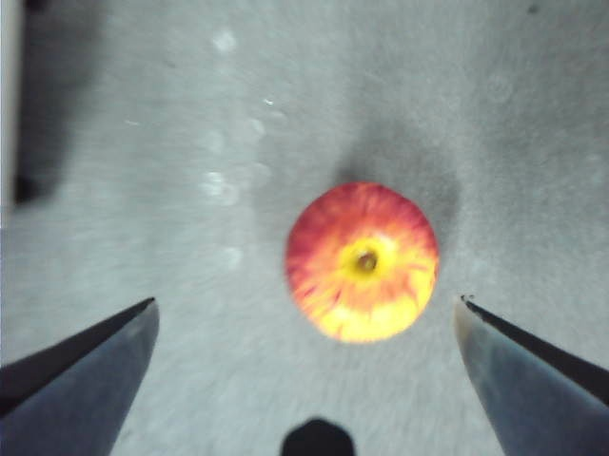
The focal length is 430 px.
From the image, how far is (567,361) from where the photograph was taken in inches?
3.67

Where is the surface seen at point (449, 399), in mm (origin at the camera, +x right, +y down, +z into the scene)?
(74, 94, 232)

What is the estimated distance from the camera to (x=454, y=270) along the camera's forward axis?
0.778ft

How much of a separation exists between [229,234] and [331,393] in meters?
0.113

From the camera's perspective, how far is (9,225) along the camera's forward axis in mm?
304

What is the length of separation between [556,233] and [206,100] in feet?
0.726

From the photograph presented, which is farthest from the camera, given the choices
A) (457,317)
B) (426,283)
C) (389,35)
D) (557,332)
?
(389,35)

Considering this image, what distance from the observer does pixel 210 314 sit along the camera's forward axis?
10.48 inches

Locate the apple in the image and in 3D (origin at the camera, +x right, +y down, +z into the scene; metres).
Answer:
(363, 261), at (0.022, 0.015, 0.186)

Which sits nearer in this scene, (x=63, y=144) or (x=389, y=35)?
(x=389, y=35)

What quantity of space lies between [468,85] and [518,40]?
3.6 cm

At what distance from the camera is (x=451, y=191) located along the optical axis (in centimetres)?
24.1

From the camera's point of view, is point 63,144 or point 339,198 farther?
point 63,144

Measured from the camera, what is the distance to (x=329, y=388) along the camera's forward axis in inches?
9.72

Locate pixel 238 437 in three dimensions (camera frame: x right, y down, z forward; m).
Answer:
(-0.044, 0.125, 0.256)

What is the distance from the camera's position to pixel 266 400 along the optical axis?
0.254 meters

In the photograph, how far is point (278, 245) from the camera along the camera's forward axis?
261mm

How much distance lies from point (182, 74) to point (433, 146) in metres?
0.170
